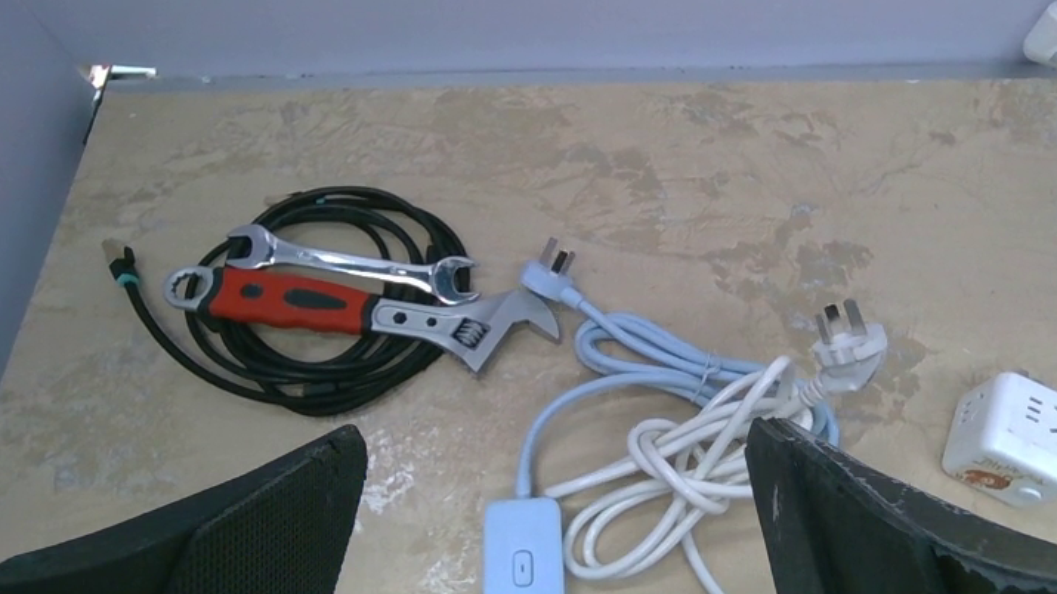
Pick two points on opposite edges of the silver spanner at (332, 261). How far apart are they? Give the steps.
True size ≈ 13.9 cm
Edges: (248, 249), (456, 280)
Apparent size = √((456 - 248)² + (280 - 249)²) = 210 px
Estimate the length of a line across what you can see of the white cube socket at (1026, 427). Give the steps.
True size ≈ 7.4 cm
Edges: (995, 495), (1045, 387)
Apparent size = √((1045 - 995)² + (495 - 387)²) = 119 px
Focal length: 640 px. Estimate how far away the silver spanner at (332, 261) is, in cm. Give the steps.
Distance = focal length × true size / apparent size = 640 × 13.9 / 210 = 42.4 cm
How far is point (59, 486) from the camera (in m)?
0.376
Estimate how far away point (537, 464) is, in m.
0.398
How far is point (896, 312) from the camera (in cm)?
46.3
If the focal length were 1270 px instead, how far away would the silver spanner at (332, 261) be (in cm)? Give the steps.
Distance = focal length × true size / apparent size = 1270 × 13.9 / 210 = 84.1 cm
